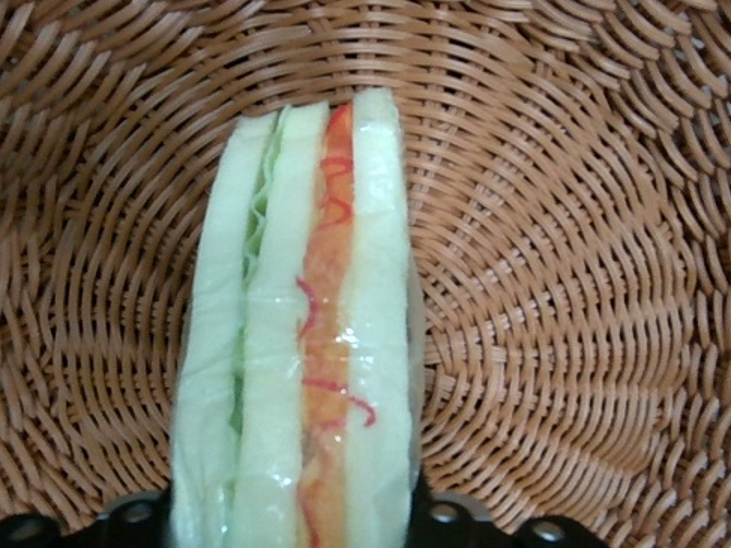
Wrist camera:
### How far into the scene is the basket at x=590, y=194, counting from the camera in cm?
18.7

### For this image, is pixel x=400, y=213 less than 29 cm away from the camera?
yes

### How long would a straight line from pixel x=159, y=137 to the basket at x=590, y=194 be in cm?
13.7

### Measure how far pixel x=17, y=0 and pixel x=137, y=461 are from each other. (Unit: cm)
14.5

